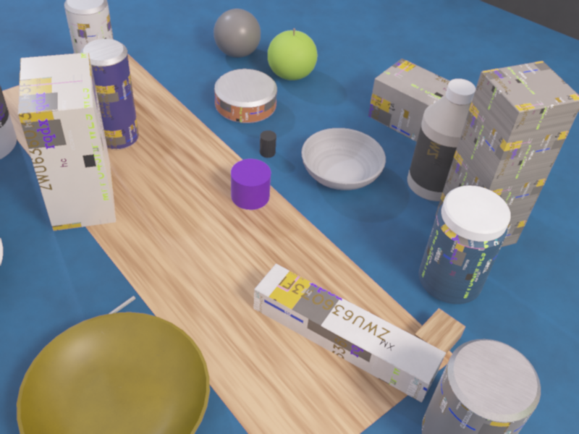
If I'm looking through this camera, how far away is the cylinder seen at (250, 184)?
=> 757 mm
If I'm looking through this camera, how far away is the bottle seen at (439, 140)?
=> 749 mm
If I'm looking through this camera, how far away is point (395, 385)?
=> 629 mm
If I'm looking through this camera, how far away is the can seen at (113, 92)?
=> 775 mm
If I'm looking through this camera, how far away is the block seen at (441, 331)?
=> 656 mm
